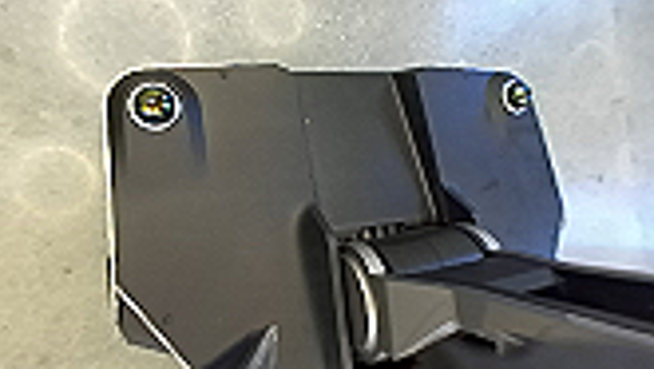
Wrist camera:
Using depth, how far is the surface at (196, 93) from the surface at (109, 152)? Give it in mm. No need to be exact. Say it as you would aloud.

One hundred sixteen millimetres.

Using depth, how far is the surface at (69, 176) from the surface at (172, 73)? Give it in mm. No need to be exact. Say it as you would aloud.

Three hundred seventy millimetres.

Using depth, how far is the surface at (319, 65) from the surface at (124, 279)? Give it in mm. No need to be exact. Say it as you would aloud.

Six hundred millimetres.

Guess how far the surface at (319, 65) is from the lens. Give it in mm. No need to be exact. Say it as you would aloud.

Eight hundred seven millimetres.

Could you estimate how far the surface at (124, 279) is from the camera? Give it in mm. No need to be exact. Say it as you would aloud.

Three hundred seventy-three millimetres.

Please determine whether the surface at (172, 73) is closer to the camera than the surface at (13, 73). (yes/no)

Yes.

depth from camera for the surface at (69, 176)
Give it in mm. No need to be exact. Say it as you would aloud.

Six hundred thirty-seven millimetres.

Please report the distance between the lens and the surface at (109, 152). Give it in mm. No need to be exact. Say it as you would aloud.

Three hundred eighty-eight millimetres.

